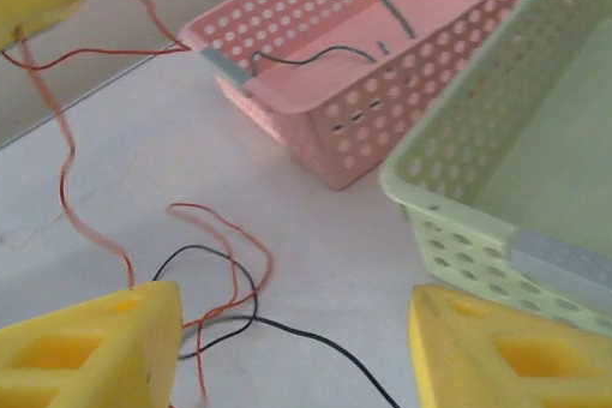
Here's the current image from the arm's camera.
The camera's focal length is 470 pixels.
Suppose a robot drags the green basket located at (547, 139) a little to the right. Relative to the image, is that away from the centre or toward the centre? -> away from the centre
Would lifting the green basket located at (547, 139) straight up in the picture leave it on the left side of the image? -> no
